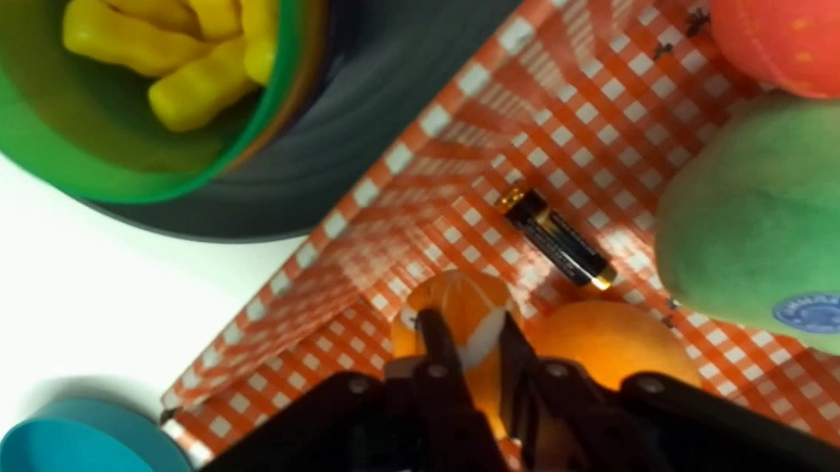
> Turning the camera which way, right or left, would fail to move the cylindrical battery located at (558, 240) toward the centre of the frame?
left
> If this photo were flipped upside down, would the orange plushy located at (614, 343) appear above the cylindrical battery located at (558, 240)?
yes
